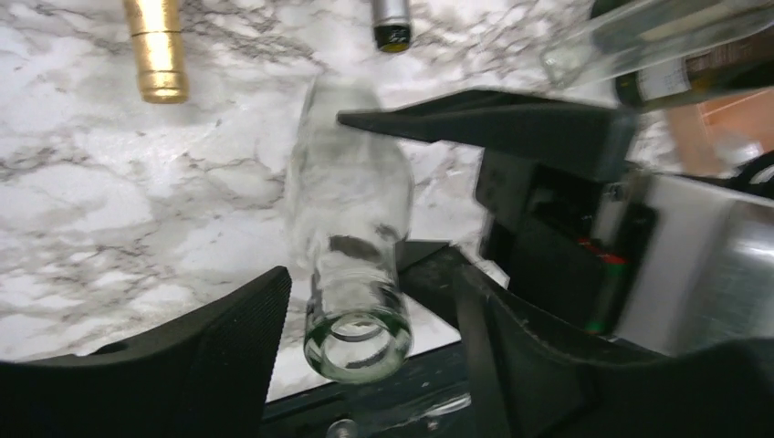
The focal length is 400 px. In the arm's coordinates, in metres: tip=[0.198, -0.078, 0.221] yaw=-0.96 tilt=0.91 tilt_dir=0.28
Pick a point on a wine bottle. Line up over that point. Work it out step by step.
Wine bottle: pixel (726, 70)
Going straight down, the gripper lands at: (289, 239)
Offset right in the picture ≈ 0.388 m
Offset up in the picture ≈ 0.155 m
Picture right, in the arm's axes = (cos(yaw), sin(yaw)) = (cos(-0.96), sin(-0.96)) = (0.574, -0.819)
Picture up, in the arm's axes = (-sin(yaw), cos(yaw)) = (0.819, 0.574)
Move = offset right × picture right + offset up × picture up = 0.388 × (0.574, -0.819) + 0.155 × (0.819, 0.574) = (0.350, -0.229) m
Target = tip + move = (0.198, -0.078) + (0.350, -0.229) = (0.548, -0.307) m
Length of the move = √(0.350² + (-0.229)²) = 0.418 m
Lined up to begin with (within 0.02 m)? 0.418 ≥ 0.02, so no
